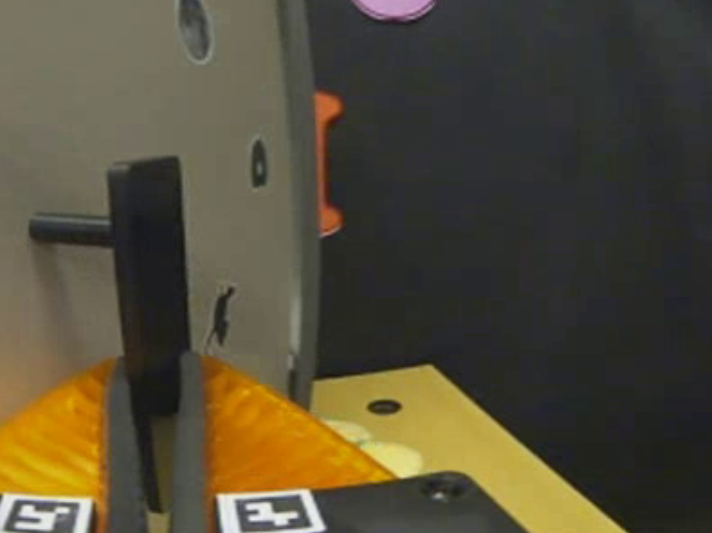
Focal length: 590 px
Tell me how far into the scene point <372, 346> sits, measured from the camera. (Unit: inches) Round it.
Approximately 46 inches.
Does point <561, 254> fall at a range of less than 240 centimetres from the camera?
yes
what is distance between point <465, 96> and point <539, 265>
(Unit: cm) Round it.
43 centimetres
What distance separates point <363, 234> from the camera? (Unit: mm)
Its depth is about 1094 millimetres.
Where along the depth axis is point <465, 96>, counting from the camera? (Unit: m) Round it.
It's 1.09 metres away.
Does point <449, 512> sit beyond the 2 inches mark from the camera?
yes
